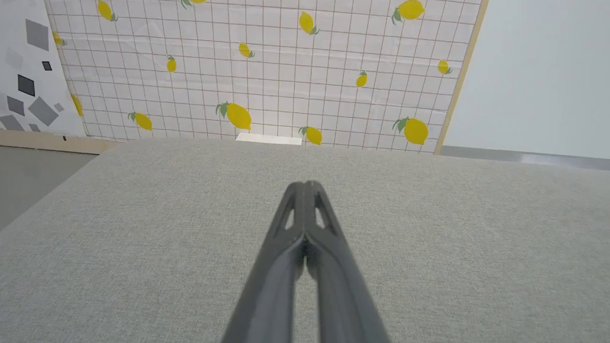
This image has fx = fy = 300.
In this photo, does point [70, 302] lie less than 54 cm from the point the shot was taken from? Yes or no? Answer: Yes.
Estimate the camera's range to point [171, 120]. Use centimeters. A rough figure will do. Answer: It's 102 cm away.
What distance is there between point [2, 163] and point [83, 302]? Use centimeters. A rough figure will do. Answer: approx 129 cm
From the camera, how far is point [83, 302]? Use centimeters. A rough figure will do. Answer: About 23 cm from the camera.
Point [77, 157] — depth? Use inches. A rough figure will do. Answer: It's roughly 43 in from the lens.
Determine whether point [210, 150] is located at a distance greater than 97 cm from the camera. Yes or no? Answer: No.
